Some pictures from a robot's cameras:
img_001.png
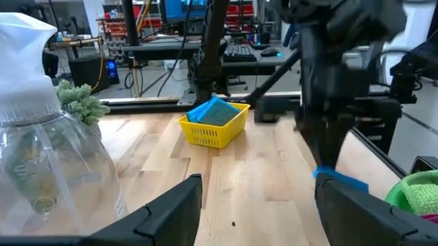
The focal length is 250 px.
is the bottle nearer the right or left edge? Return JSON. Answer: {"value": "left"}
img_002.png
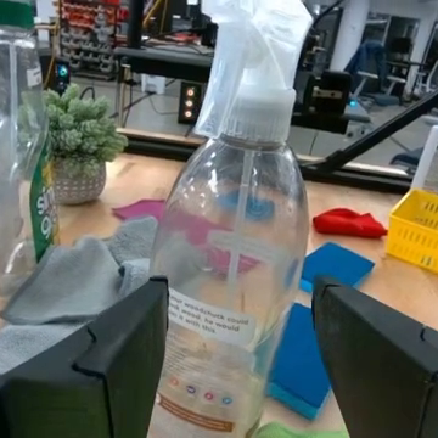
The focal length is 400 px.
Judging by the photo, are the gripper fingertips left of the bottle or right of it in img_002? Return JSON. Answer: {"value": "right"}
